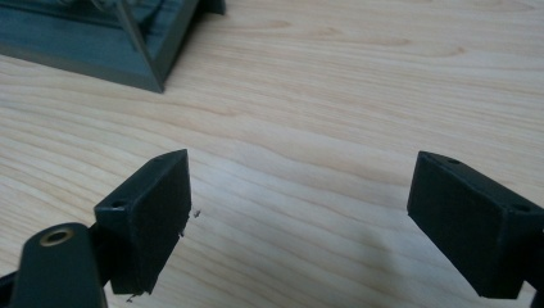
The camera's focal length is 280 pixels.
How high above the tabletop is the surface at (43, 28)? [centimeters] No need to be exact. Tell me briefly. The surface at (43, 28) is 2 cm above the tabletop.
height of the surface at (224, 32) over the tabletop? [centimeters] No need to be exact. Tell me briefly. Relative to the tabletop, the height of the surface at (224, 32) is 0 cm.
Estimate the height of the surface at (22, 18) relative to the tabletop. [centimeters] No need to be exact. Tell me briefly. The surface at (22, 18) is 2 cm above the tabletop.
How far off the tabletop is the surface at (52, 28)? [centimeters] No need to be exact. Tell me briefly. Measured up from the tabletop, the surface at (52, 28) is at 2 cm.
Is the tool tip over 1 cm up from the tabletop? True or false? True.
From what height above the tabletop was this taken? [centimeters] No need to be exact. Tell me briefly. The lens's height over the tabletop is 12 cm.
